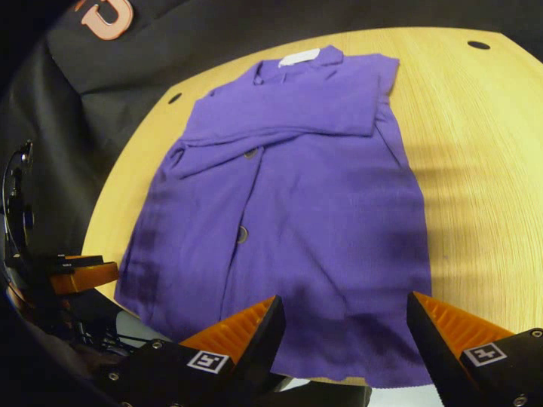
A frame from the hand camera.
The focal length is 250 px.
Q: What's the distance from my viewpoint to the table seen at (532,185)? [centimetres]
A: 13.6 cm.
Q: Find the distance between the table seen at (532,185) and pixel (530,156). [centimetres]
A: 4.9 cm.
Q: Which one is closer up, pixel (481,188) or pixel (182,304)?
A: Pixel (481,188).
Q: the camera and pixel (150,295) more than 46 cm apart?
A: No.
